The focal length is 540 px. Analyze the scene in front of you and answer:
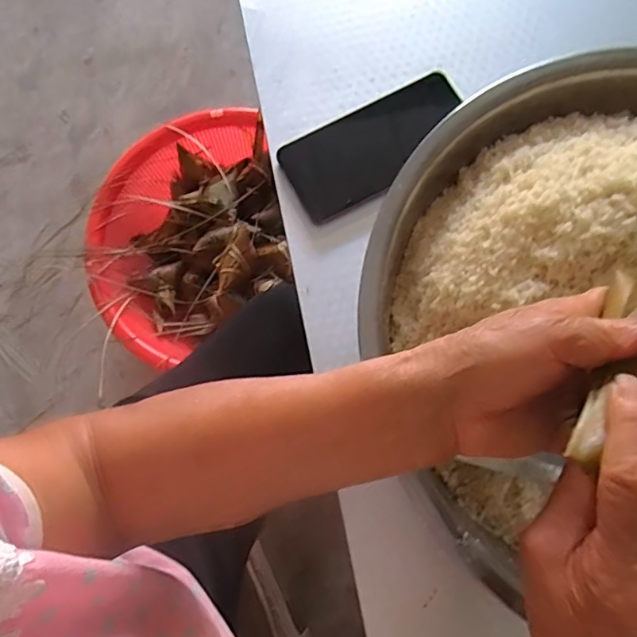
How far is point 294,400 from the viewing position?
0.263 metres

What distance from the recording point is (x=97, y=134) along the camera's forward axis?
1047mm

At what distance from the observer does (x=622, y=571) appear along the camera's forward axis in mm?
191

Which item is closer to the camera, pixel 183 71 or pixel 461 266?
pixel 461 266

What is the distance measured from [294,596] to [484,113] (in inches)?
31.96

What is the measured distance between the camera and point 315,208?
18.26 inches

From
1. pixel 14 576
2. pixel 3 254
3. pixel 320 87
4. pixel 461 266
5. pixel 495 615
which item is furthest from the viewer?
pixel 3 254

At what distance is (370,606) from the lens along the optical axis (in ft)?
1.295

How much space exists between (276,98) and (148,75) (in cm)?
75.9

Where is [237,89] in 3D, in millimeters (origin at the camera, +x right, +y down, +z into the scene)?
(-170, -479, 1130)

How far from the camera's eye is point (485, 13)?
19.68 inches

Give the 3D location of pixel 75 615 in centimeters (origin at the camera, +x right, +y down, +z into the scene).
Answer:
(-10.3, 12.7, 23.5)

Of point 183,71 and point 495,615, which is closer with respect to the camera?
point 495,615

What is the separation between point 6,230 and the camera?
3.366ft

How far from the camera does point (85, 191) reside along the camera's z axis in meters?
1.011

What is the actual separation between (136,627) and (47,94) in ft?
3.710

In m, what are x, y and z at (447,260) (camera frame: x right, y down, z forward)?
(0.082, -0.037, 0.346)

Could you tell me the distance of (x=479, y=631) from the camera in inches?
15.31

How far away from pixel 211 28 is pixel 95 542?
3.640ft

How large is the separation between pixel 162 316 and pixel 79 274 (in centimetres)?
14.1

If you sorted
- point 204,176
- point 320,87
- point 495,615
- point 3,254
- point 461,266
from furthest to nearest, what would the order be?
point 3,254
point 204,176
point 320,87
point 495,615
point 461,266

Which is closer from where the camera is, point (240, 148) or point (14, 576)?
point (14, 576)

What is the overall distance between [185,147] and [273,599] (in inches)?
28.67
